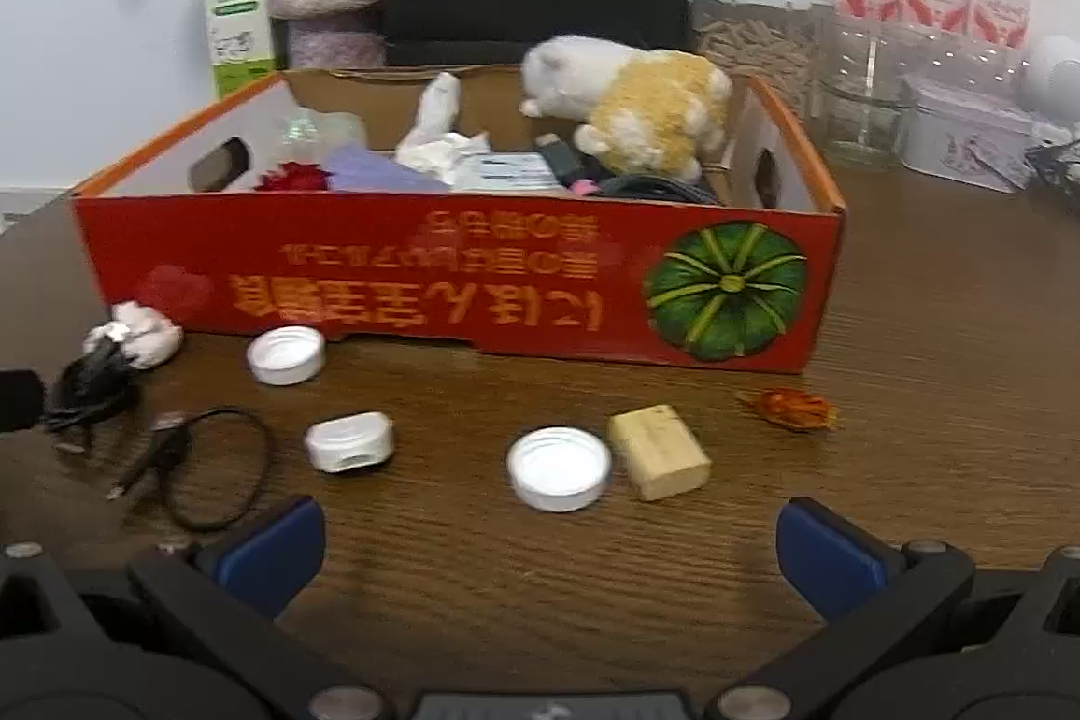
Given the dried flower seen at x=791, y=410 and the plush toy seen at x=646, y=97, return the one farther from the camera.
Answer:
The plush toy
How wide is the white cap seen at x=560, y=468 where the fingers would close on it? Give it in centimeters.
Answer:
3.3 centimeters
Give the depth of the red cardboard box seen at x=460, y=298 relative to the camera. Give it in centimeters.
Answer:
26.4 centimeters
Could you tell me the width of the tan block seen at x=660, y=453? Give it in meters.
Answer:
0.025 meters
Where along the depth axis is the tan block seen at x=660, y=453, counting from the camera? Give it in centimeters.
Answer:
21.6 centimeters
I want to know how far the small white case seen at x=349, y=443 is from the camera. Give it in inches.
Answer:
8.4 inches
